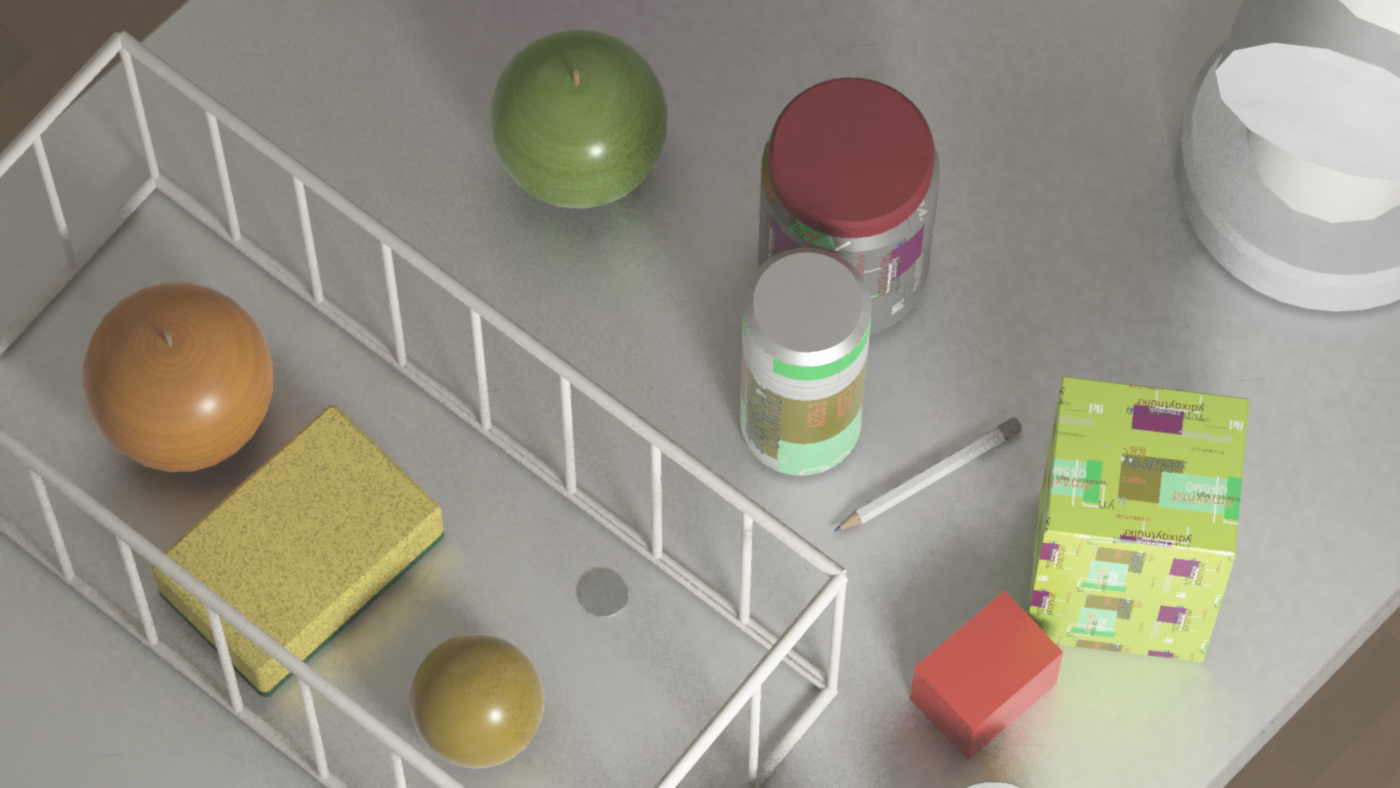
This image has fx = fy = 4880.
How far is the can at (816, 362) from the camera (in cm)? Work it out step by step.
Actual size ≈ 5.2 cm
Endpoints: (742, 356), (866, 366)
Apparent size = √((866 - 742)² + (366 - 356)²) = 124 px
Distance = focal length · actual size / apparent size = 4880 · 5.2 / 124 = 204.6 cm
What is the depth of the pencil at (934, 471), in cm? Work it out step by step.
Actual size ≈ 9.5 cm
Endpoints: (834, 531), (1019, 422)
Apparent size = √((1019 - 834)² + (531 - 422)²) = 215 px
Distance = focal length · actual size / apparent size = 4880 · 9.5 / 215 = 215.6 cm
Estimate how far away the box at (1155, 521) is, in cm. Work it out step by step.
Actual size ≈ 8.2 cm
Endpoints: (1038, 507), (1236, 531)
Apparent size = √((1236 - 1038)² + (531 - 507)²) = 199 px
Distance = focal length · actual size / apparent size = 4880 · 8.2 / 199 = 201.1 cm
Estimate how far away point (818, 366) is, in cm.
200.4
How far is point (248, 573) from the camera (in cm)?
207.0
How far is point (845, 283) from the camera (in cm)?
201.1
